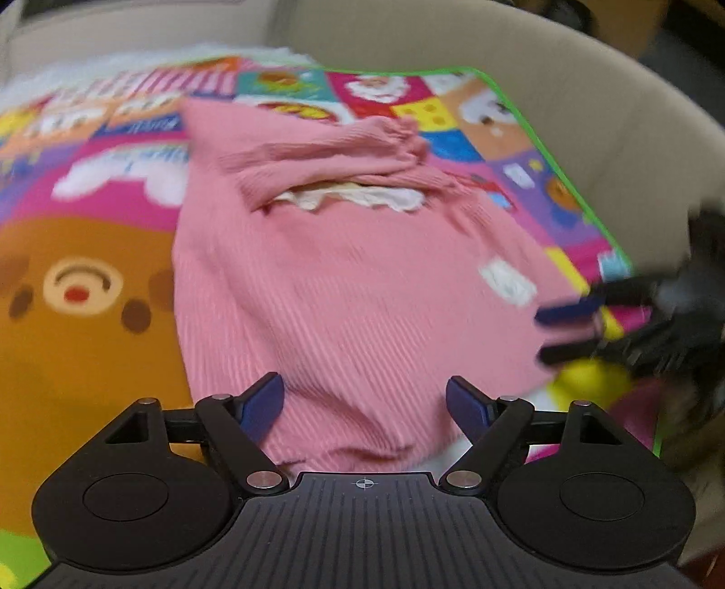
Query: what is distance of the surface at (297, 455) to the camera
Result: 11.9 centimeters.
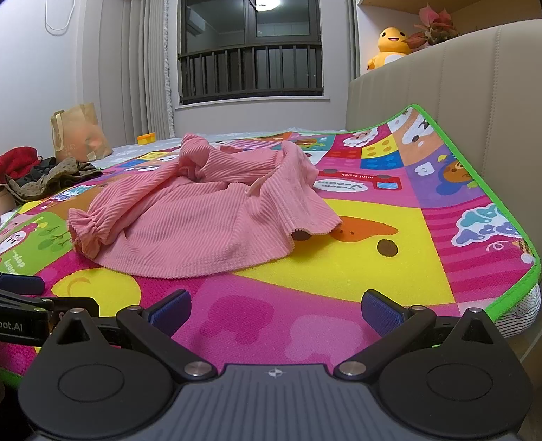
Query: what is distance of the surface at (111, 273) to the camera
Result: 21.2 centimeters.
